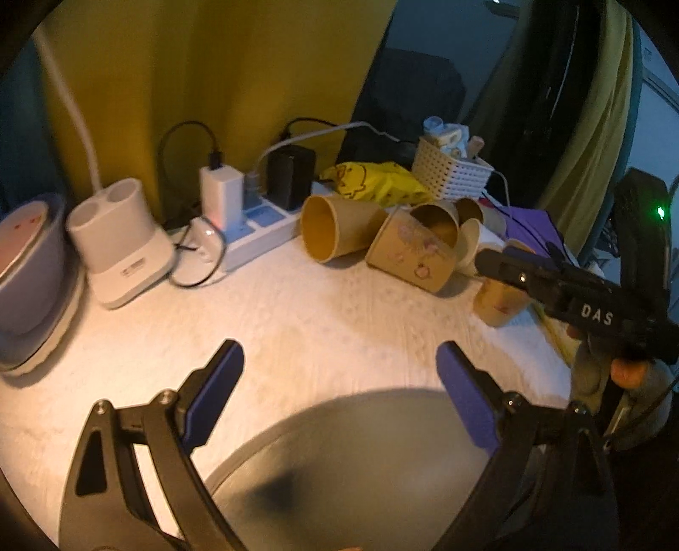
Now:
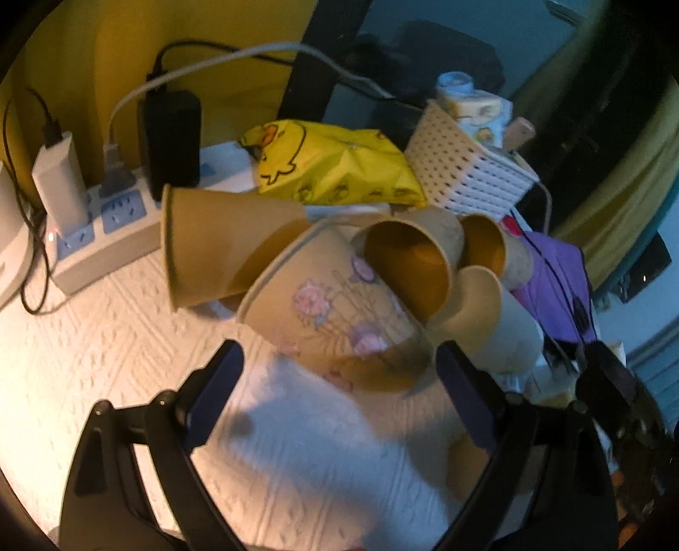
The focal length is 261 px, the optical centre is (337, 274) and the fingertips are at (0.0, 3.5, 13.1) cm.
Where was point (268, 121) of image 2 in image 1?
[337, 163]
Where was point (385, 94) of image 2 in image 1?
[395, 139]
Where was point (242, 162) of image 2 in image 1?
[323, 189]
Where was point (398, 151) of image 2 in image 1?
[408, 172]
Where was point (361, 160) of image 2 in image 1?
[395, 179]
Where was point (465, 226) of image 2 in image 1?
[457, 206]
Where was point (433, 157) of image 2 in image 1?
[429, 172]
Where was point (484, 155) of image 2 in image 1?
[458, 164]
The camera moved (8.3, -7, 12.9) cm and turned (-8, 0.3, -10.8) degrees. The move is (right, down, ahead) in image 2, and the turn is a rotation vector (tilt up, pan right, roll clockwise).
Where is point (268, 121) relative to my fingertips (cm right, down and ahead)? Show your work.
In image 1: (337, 163)
Lens distortion: too large to triangulate
Depth by eye ≈ 19.1 cm
Right of the camera ≈ -6.0 cm
Down from the camera ≈ -13.2 cm
From the fingertips = (right, down, depth) - fingertips = (-6.0, -13.2, 19.1) - (0.0, 3.5, 13.1) = (-6.0, -16.7, 6.0) cm
Between the fingers? no
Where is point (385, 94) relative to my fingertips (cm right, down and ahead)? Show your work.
In image 1: (395, 139)
Lens distortion: too large to triangulate
Depth by eye ≈ 20.1 cm
Right of the camera ≈ 4.5 cm
Down from the camera ≈ -17.0 cm
From the fingertips = (right, down, depth) - fingertips = (4.5, -17.0, 20.1) - (0.0, 3.5, 13.1) = (4.5, -20.5, 7.0) cm
Between the fingers? no
